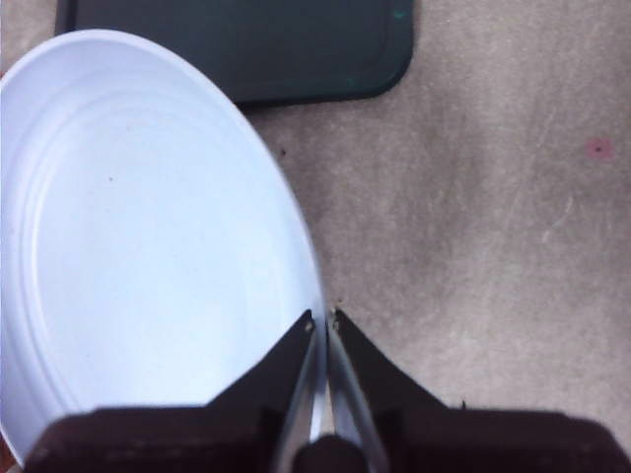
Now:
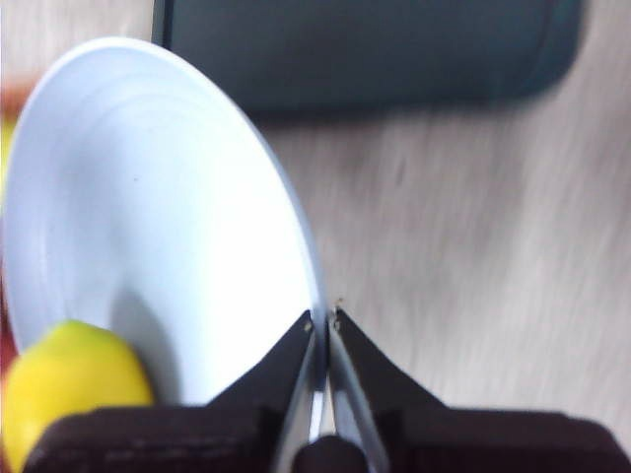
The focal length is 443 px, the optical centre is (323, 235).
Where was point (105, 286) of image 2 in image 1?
out of view
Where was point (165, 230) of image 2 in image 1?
[48, 183]
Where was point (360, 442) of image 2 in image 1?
on the gripper
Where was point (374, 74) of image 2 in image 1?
[260, 65]
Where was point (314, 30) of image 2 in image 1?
[208, 27]
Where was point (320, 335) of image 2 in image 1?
on the gripper
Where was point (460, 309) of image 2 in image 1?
[337, 268]
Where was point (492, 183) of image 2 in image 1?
[359, 156]
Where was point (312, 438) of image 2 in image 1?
moved
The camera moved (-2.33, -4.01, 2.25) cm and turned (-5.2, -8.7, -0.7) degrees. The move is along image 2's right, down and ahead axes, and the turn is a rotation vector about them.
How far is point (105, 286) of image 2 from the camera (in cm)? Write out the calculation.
Match in image 1: out of view, so can't triangulate
Depth ≈ 21.1 cm
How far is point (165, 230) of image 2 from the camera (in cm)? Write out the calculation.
Match in image 1: (48, 183)
Lens distortion: small
With the camera's turn undone = (48, 183) rotated by (5.2, 8.7, 0.7) degrees = (131, 144)
Shift in y = 144 - 230 = -86 px
Pixels from centre = 144 - 235 = -91 px
Depth = (focal length · move down - pixels from centre · move ahead) / shift = (443 · (-4.01) - (-91) · 2.25) / (-86) = (-1776.43 - (-204.75)) / (-86) = -1571.68 / (-86) = 18.3 cm
